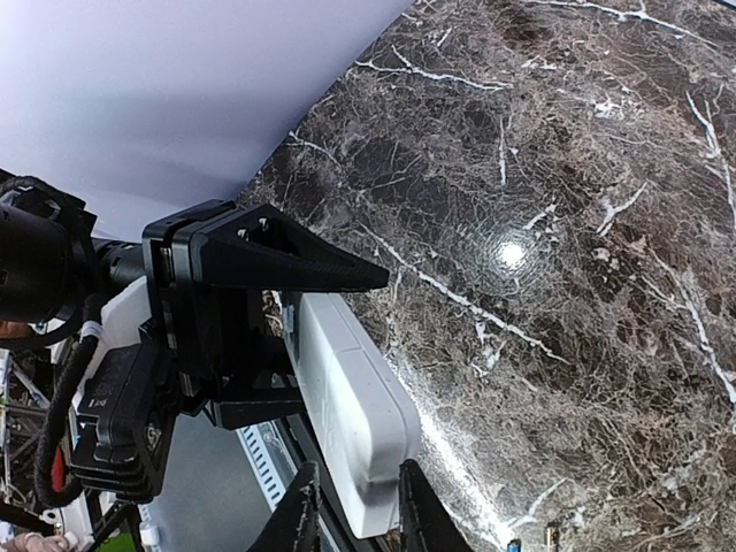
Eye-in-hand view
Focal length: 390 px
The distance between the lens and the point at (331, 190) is twenty inches.
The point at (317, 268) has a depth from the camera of six inches.
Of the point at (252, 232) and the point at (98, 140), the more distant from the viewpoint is the point at (98, 140).
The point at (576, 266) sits twelve inches from the camera.
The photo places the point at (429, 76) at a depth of nineteen inches.
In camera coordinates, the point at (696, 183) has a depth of ten inches.
